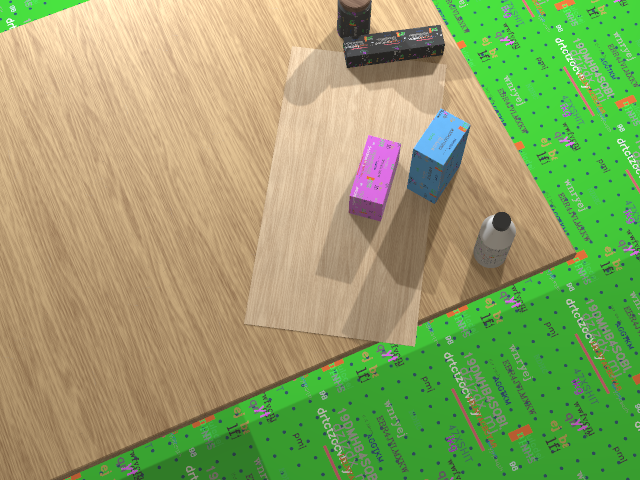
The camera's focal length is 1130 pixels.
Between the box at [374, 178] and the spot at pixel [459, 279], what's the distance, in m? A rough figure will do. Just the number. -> 0.2
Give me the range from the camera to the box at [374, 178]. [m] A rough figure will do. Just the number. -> 2.0
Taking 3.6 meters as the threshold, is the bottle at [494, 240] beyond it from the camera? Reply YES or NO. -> NO
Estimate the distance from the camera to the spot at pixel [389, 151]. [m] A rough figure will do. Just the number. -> 2.0
